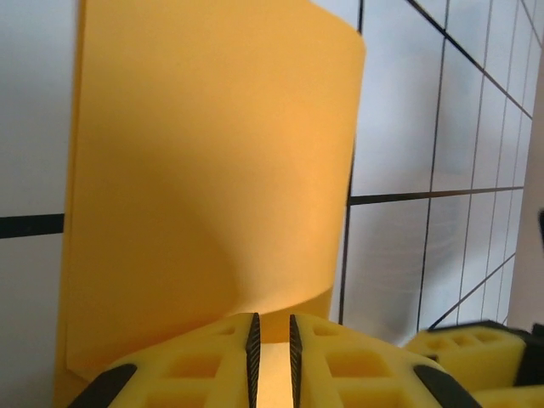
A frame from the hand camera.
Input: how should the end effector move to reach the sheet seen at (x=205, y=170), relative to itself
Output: Left: 0.019 m / up: 0.041 m / forward: 0.016 m
